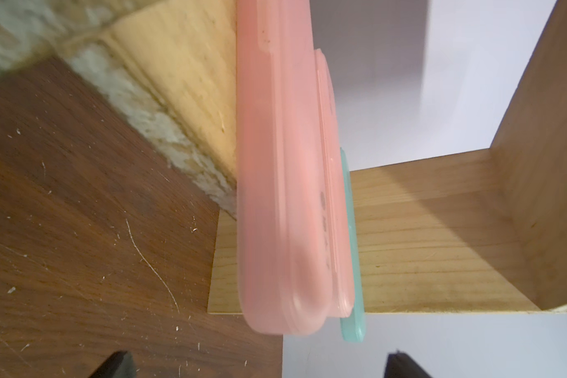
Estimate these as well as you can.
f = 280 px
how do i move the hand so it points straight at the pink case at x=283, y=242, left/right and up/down Right by 0.2 inches, then up by 1.4 inches
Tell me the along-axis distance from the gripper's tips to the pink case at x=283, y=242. 0.5 inches
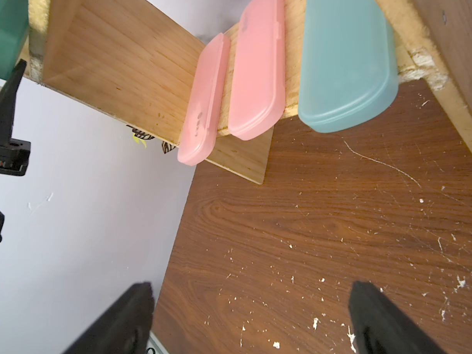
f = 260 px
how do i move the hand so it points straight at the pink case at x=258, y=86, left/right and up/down Right by 0.6 inches, then up by 0.8 inches
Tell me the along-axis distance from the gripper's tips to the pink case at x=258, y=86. 8.4 inches
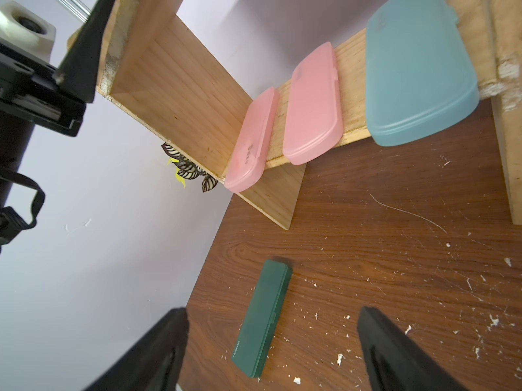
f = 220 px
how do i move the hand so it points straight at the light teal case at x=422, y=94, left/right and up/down Right by 4.6 inches, then up by 3.1 inches
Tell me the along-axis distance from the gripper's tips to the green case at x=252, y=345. 7.6 inches
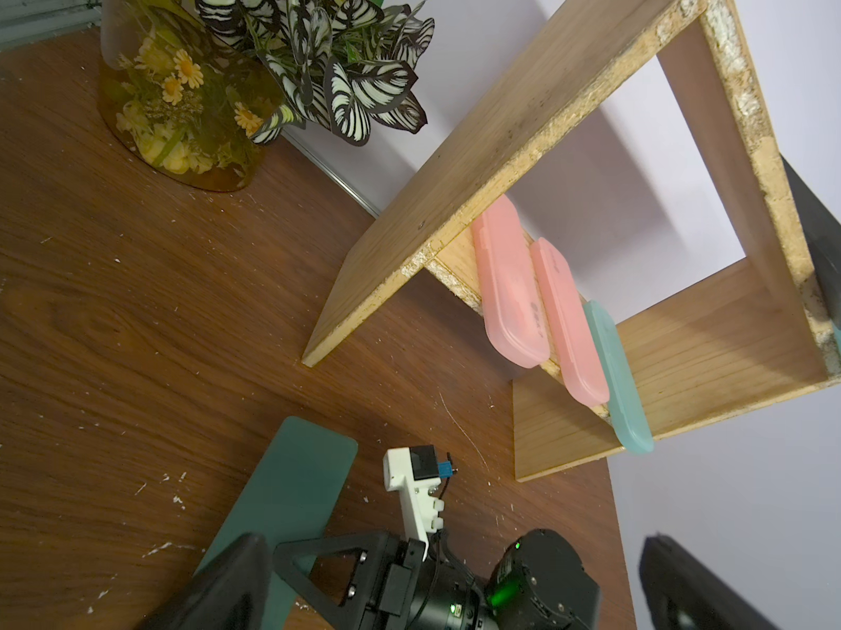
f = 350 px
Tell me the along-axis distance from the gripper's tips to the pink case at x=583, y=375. 10.0 inches
